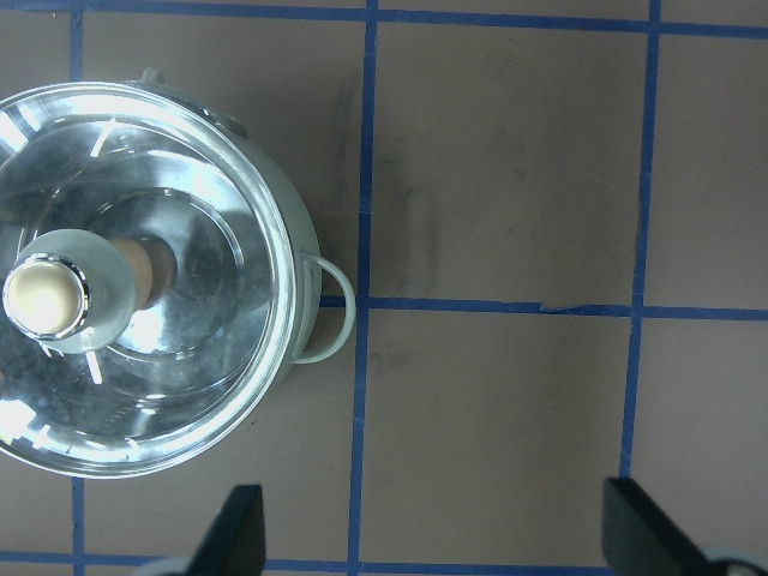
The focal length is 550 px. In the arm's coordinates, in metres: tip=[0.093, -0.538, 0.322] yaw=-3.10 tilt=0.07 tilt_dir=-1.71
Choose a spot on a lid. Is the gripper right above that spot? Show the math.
Lid: at (111, 161)
Going straight down, the gripper lands at: (397, 346)
Offset right in the image ≈ -0.202 m
Offset up in the image ≈ 0.144 m
Image right, in the arm's axes = (cos(yaw), sin(yaw)) = (cos(-3.10), sin(-3.10)) = (-0.999, -0.042)
Image up, in the arm's axes = (-sin(yaw), cos(yaw)) = (0.042, -0.999)
Move = offset right · image right + offset up · image up = -0.202 · (-0.999, -0.042) + 0.144 · (0.042, -0.999) = (0.208, -0.135) m
Goal = tip + move = (0.093, -0.538) + (0.208, -0.135) = (0.301, -0.673) m
Length of the move = √(0.208² + (-0.135)²) = 0.248 m
Lined up (within 0.02 m)? 0.248 ≥ 0.02, so no
